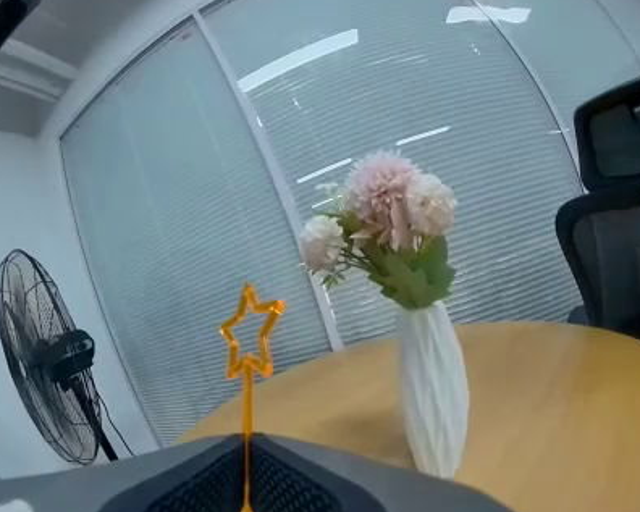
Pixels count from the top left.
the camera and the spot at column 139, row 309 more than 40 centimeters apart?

yes

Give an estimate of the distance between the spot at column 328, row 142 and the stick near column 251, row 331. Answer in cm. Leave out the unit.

71.9

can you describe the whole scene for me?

a white vase of pale pink and cream flowers stands on a round wooden table, with an orange star-shaped wand upright in front near the dark gripper. behind it are glass panels with closed blinds, a black fan on the left and a black mesh office chair on the right. it looks like an office or meeting room.

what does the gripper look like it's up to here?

it seems to be holding or lining up an orange star-tipped wand near a vase on the table, though the exact goal isn't clear.

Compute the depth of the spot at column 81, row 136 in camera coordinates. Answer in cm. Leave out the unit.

96.7

